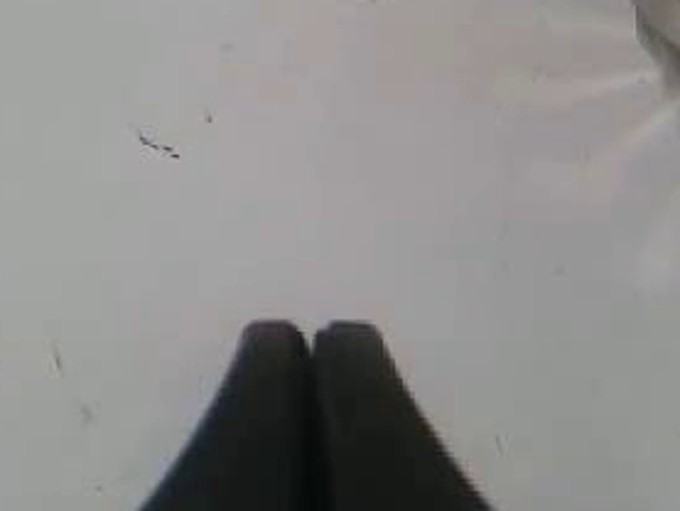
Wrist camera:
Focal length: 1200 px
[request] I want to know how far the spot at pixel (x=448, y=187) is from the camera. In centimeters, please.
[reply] 29.1 cm
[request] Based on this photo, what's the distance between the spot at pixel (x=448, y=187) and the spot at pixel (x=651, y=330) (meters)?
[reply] 0.057 m
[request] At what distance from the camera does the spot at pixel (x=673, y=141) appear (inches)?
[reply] 11.9 in
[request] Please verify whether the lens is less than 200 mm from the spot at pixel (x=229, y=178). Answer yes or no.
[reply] No
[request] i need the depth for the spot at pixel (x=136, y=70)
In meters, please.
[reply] 0.318 m
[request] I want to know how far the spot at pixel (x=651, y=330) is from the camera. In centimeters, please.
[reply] 26.4 cm
